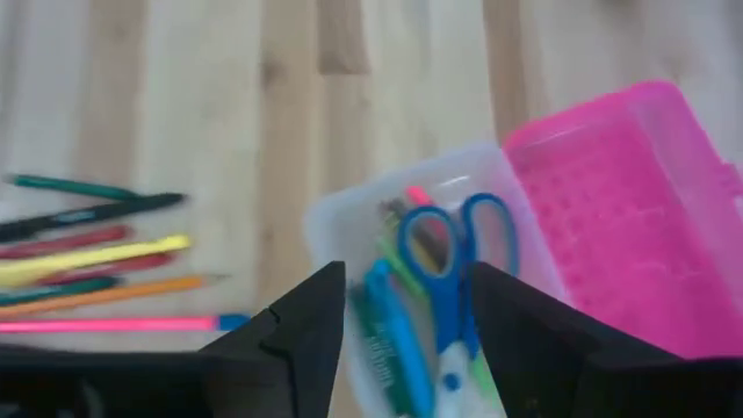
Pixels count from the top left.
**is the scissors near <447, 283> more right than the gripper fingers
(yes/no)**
yes

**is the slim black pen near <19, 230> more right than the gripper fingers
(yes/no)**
no

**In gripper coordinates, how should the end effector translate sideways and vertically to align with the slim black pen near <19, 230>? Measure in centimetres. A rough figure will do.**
25 cm to the left and 4 cm down

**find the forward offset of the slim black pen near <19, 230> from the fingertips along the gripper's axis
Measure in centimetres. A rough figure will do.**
around 13 cm

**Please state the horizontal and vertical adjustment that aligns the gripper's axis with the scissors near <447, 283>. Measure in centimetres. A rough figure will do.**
3 cm to the right and 7 cm down

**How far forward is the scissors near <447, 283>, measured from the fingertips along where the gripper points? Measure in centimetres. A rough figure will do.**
around 11 cm

